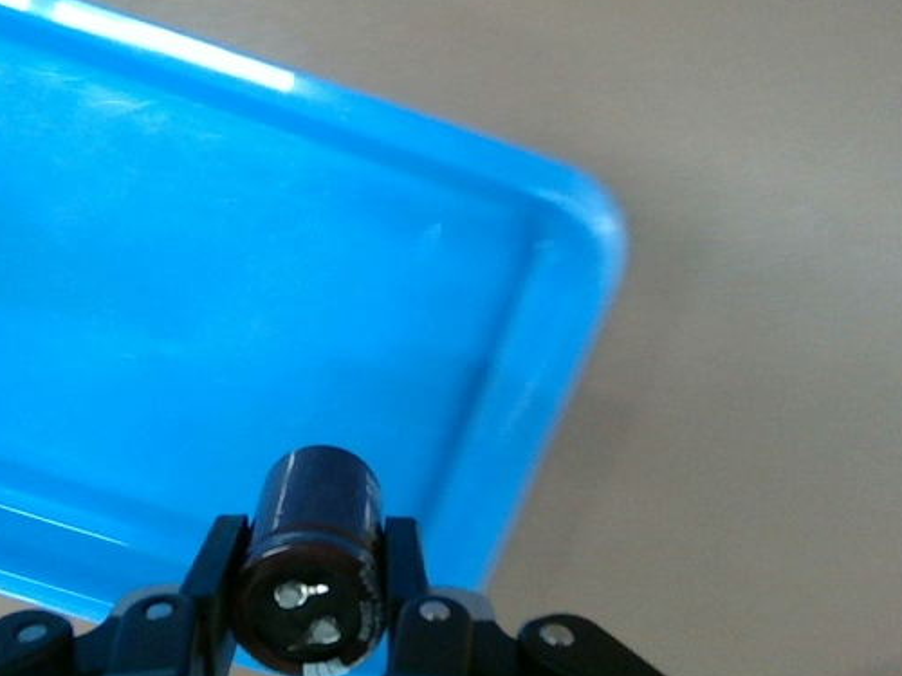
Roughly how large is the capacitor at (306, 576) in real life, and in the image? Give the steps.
Actual span ≈ 5.0 cm
Endpoints: (306, 447), (306, 675)
Span in the image = 675 − 447 = 228 px
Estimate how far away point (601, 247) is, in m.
0.268
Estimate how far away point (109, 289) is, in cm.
31.2
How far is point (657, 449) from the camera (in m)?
0.327
